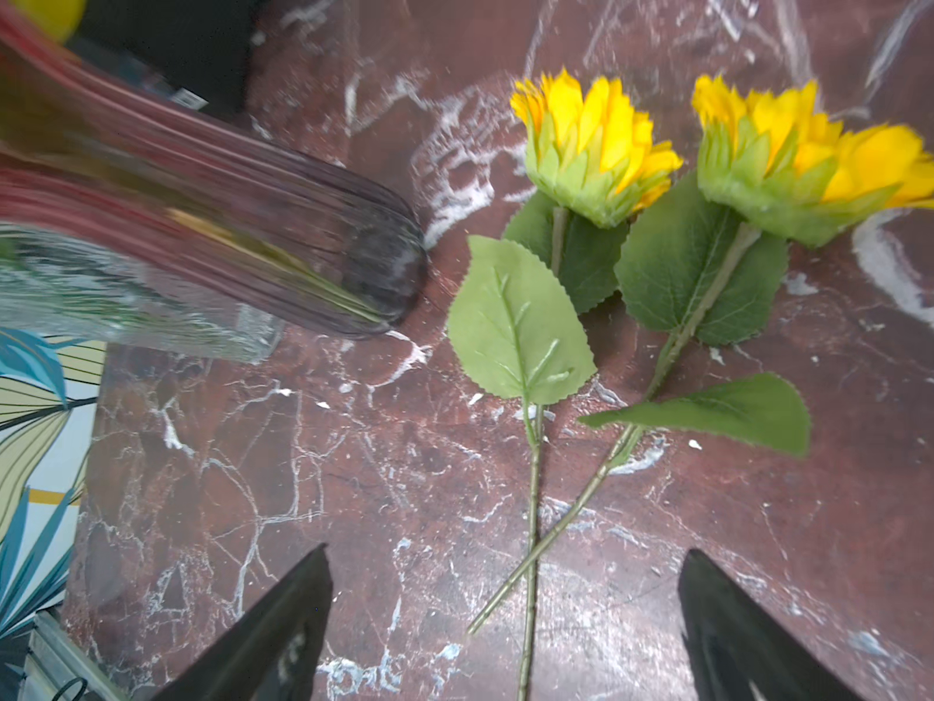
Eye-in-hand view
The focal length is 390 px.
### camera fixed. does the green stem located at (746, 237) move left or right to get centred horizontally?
left

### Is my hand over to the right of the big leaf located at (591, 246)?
no

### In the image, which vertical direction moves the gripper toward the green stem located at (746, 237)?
up

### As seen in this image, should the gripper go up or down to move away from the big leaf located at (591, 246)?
down

